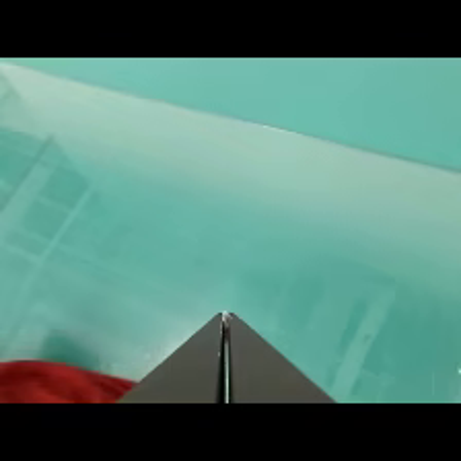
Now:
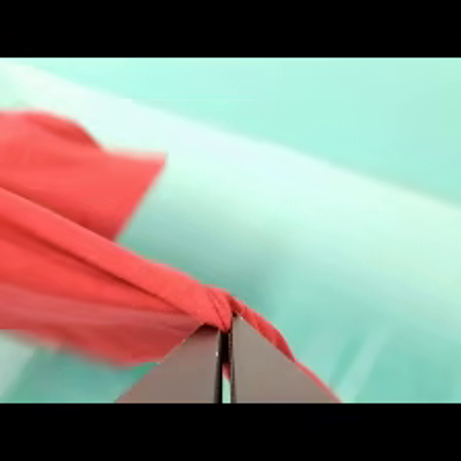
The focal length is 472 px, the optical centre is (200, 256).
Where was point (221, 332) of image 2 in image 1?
on the gripper
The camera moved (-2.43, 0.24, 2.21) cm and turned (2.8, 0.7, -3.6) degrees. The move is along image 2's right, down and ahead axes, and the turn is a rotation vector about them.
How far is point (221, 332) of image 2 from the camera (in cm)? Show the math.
In image 1: it moves with the camera, so can't triangulate
Depth by eye ≈ 14.9 cm
